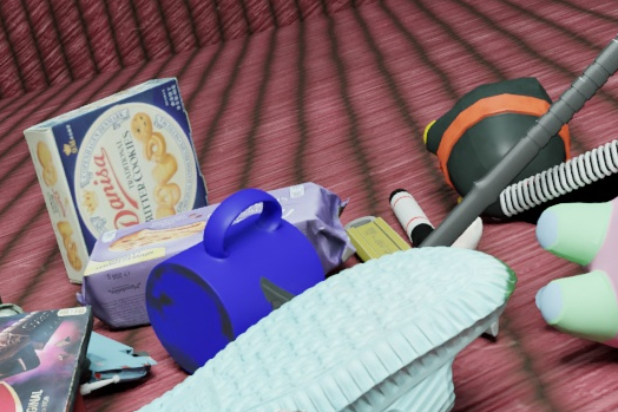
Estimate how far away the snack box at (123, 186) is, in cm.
94.9
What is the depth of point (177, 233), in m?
0.779
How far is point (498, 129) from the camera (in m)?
0.758
